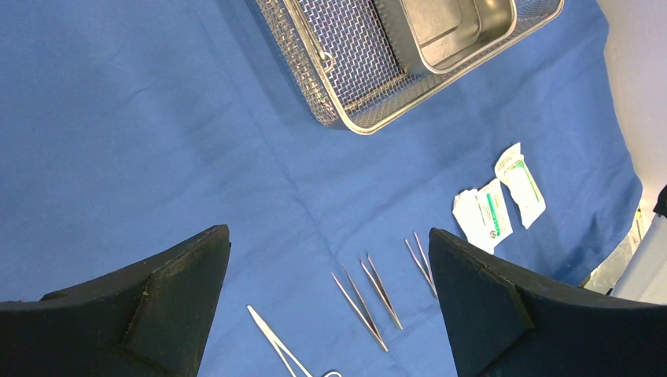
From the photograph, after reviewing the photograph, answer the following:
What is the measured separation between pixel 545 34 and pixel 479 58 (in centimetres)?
23.4

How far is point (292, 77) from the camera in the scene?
33.3 centimetres

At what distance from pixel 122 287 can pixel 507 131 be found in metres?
0.512

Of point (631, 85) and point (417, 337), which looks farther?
point (631, 85)

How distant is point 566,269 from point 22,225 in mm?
721

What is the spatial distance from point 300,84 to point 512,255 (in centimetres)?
41.1

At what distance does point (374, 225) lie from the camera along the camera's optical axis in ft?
1.293

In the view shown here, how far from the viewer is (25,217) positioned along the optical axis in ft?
0.826

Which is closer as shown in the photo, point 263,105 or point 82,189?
point 82,189

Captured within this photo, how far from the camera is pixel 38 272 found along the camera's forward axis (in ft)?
0.848

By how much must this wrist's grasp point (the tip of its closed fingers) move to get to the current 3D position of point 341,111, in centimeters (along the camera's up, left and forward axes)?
(8.4, -1.0, 13.6)

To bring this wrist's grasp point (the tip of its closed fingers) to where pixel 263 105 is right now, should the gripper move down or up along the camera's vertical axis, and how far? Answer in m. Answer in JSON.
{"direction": "up", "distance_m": 0.099}

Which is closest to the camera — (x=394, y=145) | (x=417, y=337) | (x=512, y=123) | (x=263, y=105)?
(x=263, y=105)

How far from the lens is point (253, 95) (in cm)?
31.8

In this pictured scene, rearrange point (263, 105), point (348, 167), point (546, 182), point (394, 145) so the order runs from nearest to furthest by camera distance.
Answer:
point (263, 105), point (348, 167), point (394, 145), point (546, 182)

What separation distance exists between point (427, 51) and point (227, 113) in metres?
0.241

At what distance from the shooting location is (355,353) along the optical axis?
1.312 ft

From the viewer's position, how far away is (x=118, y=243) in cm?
28.1

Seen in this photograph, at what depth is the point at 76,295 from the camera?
7.1 centimetres

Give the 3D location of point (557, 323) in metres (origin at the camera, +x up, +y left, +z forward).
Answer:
(-0.025, -0.042, 0.064)

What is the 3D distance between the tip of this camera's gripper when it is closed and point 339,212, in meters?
0.223

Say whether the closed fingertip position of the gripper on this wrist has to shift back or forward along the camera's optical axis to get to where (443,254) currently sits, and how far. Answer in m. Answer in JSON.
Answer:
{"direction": "back", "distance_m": 0.021}

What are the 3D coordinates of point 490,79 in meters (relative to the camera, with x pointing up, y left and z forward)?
(0.150, -0.212, 0.456)

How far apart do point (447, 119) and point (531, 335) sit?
1.277 ft

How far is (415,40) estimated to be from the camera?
343 millimetres

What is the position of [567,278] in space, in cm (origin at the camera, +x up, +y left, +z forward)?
(-14.9, -39.8, 57.2)
